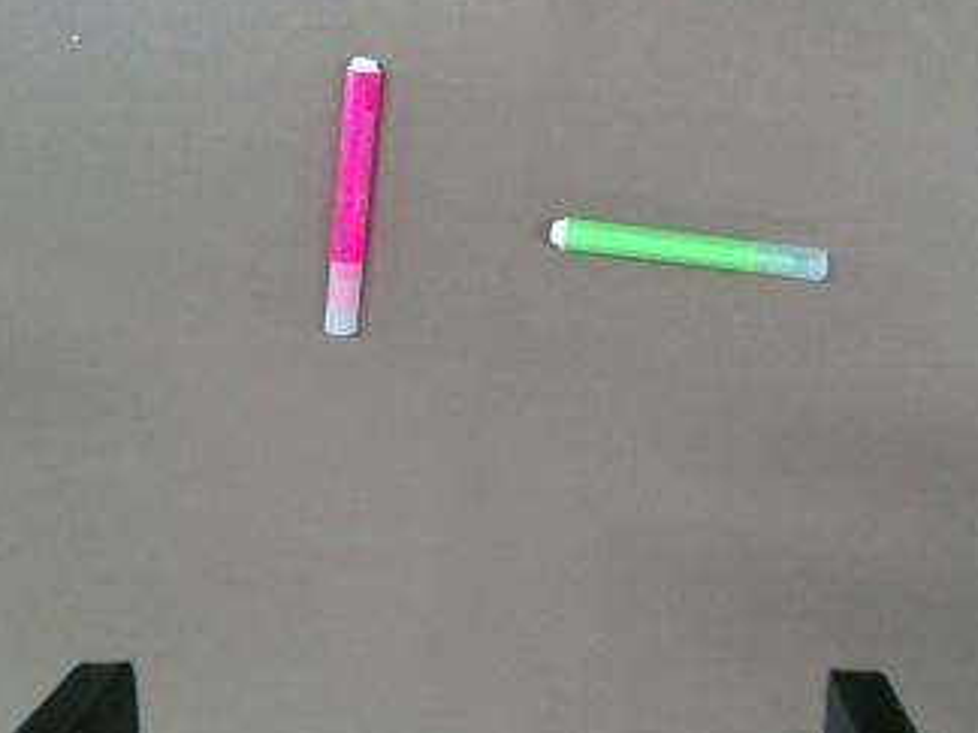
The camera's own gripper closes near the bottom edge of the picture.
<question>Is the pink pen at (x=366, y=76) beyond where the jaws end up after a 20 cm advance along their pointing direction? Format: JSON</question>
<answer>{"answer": true}</answer>
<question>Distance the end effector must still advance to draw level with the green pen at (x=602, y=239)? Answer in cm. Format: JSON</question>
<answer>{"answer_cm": 40.4}</answer>
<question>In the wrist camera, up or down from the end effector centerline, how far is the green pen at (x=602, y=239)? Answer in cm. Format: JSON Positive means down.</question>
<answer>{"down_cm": -3.1}</answer>
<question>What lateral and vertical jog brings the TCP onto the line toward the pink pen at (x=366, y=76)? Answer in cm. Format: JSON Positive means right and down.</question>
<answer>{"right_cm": -8.2, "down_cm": -10.8}</answer>
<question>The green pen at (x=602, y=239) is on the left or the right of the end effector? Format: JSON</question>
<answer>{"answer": "right"}</answer>
